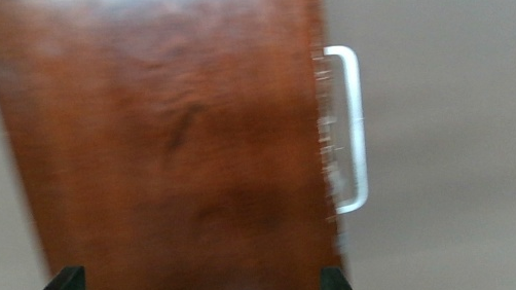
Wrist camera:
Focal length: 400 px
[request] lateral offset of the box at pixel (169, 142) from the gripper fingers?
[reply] left: 3.8 cm
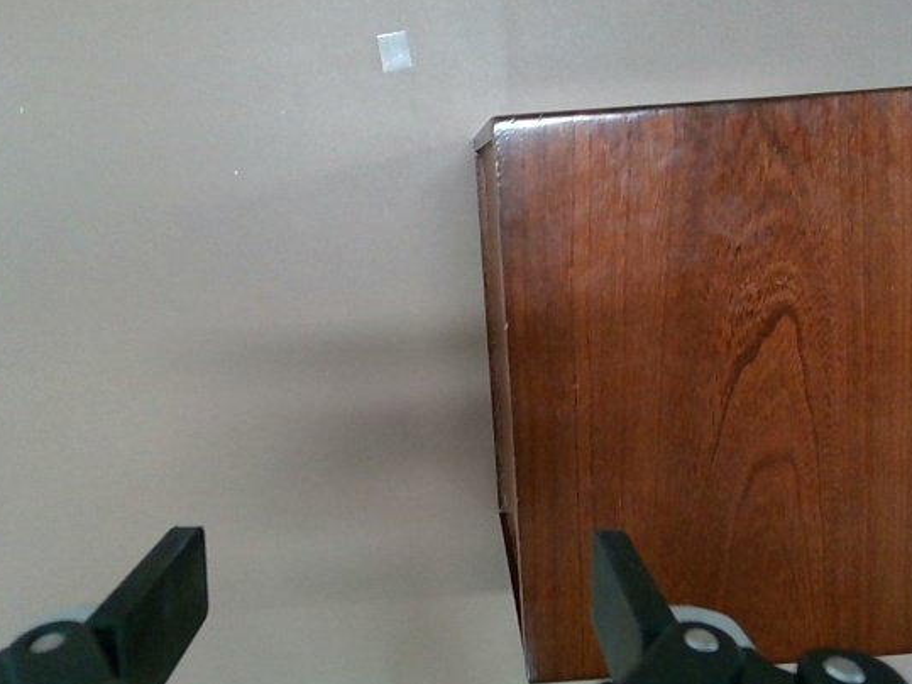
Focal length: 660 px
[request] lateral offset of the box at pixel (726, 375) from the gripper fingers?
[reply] right: 17.1 cm
